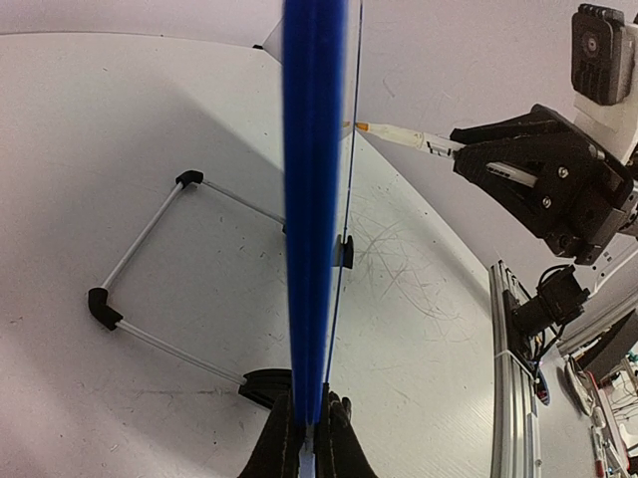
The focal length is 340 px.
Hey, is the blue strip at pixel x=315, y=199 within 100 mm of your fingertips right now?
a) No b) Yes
b) Yes
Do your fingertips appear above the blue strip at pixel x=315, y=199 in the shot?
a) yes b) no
b) no
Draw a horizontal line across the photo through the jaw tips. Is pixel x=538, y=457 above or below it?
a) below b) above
a) below
